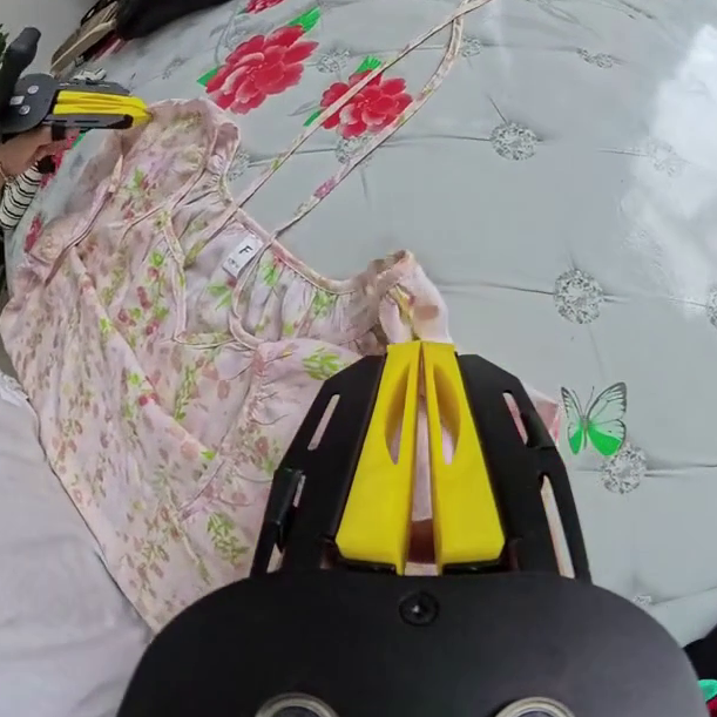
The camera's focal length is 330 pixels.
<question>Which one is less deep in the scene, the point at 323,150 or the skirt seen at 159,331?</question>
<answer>That's the point at 323,150.</answer>
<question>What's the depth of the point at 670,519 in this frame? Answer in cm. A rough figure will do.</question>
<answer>Maybe 13 centimetres.</answer>
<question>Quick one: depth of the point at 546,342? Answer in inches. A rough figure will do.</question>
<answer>It's roughly 6 inches from the lens.</answer>
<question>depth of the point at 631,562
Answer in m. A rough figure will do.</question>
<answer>0.14 metres.</answer>
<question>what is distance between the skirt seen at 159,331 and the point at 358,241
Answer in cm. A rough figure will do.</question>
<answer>That's roughly 18 centimetres.</answer>
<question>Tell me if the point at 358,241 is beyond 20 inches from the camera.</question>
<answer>no</answer>
